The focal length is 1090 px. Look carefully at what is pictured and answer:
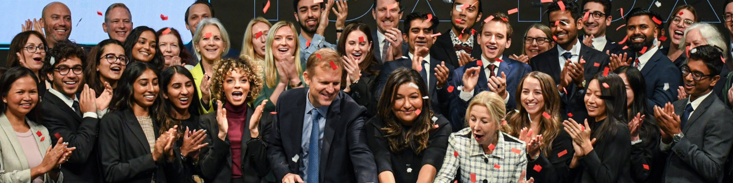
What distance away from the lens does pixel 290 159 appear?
5522 mm

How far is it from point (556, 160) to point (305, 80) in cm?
138

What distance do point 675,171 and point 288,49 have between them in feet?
7.44

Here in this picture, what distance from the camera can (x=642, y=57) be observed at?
6556mm

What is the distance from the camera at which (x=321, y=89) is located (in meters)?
5.43

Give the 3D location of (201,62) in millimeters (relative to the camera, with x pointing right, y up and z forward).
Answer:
(-1000, 177, 6638)

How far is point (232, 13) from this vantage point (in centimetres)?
713

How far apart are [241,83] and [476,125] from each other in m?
1.28

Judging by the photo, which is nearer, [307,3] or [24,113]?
[24,113]

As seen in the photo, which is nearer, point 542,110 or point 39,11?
point 542,110

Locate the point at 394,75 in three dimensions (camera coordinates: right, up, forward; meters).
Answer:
(0.14, 0.08, 5.35)

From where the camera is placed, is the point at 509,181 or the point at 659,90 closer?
the point at 509,181

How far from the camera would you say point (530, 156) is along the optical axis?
5.44 metres

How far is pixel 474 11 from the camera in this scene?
6850 millimetres

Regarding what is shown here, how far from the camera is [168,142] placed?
535 cm

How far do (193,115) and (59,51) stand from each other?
0.94m

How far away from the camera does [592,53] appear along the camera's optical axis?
653 cm

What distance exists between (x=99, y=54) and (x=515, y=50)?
8.74 ft

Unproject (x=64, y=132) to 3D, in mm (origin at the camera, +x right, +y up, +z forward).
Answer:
(-1547, -212, 5627)

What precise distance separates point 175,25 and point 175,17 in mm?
55

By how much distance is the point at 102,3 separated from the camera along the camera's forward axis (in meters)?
7.08
